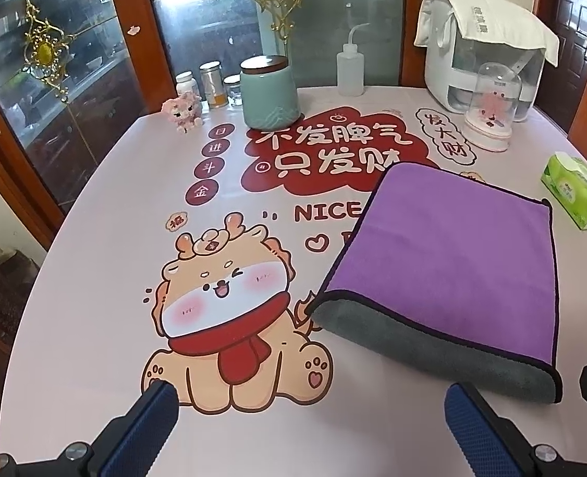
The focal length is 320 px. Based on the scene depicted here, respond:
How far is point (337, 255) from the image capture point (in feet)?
1.28

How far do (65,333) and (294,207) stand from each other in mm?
378

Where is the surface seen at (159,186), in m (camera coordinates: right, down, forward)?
(-0.239, -0.100, 0.538)

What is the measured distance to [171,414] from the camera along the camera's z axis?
97 mm

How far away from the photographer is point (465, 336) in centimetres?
29.5

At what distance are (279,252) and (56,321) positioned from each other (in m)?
0.35

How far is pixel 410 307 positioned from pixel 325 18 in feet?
2.38

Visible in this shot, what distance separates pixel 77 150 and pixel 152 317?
1276 mm

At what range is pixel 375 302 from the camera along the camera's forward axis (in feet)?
1.04

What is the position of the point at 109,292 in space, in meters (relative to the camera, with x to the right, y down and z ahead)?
(-0.259, 0.065, 0.393)

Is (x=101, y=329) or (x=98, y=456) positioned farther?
(x=101, y=329)

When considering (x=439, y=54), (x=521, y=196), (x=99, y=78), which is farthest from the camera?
(x=99, y=78)

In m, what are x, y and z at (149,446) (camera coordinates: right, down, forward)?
(-0.047, 0.063, 0.078)

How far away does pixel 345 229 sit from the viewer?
1.373ft

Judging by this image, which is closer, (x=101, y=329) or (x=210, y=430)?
(x=210, y=430)

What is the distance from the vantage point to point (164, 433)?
0.09 m

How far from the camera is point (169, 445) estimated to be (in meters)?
0.25

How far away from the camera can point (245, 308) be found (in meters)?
0.35

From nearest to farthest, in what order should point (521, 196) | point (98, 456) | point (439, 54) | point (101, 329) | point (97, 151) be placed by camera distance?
point (98, 456)
point (101, 329)
point (521, 196)
point (439, 54)
point (97, 151)

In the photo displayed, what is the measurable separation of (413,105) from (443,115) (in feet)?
0.25

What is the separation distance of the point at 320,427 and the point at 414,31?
84.6cm

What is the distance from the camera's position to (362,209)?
441 millimetres

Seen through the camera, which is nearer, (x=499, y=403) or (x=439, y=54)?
(x=499, y=403)
